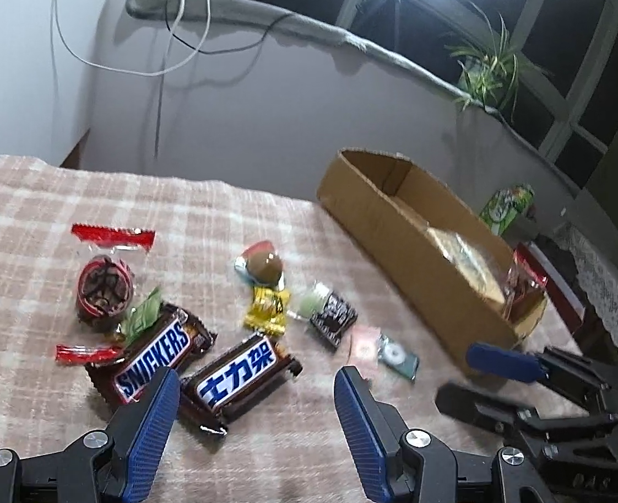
Comparing the green package at (506, 206) and the red-wrapped snack at (103, 288), the more distant object is the green package.
The difference in camera distance, pixel (364, 114) minus pixel (128, 74), is 18.1 cm.
The range from the camera to pixel (421, 188) is 44.5 cm.
The z-distance from the camera to the plant at (489, 67) is 64.9 cm.
The depth of pixel (383, 53) is 62.1 cm.
The distance from the camera to pixel (377, 381) is 22.2 cm.
From the look of it, pixel (146, 82) is 55.5 cm from the camera.
